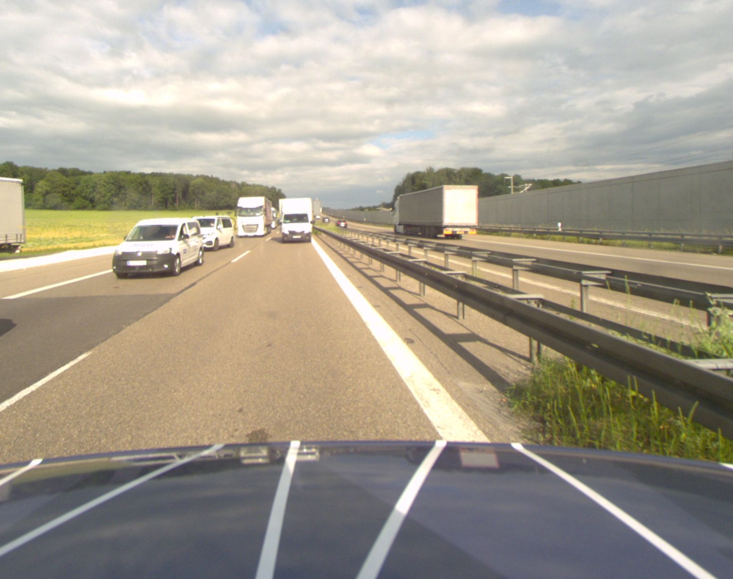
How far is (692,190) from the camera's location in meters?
30.4

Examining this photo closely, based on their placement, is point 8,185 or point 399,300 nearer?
point 399,300

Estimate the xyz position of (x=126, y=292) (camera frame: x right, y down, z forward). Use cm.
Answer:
(-601, 12, 997)

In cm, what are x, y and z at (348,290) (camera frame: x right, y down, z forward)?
(-53, 0, 1017)

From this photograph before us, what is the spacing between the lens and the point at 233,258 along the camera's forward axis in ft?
60.4

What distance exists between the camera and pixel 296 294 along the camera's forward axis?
31.7ft

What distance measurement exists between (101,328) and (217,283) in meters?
4.75

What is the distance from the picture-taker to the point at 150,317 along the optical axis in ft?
24.2

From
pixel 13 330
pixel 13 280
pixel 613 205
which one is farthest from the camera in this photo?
pixel 613 205

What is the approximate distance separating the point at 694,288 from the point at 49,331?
1363cm

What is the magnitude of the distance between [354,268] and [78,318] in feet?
28.4

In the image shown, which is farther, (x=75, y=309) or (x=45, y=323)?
(x=75, y=309)

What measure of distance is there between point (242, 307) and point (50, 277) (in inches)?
362

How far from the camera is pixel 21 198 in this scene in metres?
18.3

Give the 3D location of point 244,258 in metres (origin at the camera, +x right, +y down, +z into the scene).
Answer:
(-5.44, -1.31, 18.23)

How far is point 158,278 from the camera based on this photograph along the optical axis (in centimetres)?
1230

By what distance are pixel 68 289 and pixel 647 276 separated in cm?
1595

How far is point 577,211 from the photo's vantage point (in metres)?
41.2

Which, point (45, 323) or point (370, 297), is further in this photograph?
point (370, 297)

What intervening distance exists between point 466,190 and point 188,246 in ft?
71.2

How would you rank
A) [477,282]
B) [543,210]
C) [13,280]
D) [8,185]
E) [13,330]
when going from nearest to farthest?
[13,330] < [477,282] < [13,280] < [8,185] < [543,210]

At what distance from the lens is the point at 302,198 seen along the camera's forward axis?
30.1 metres

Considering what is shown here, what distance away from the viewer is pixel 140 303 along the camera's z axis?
860cm
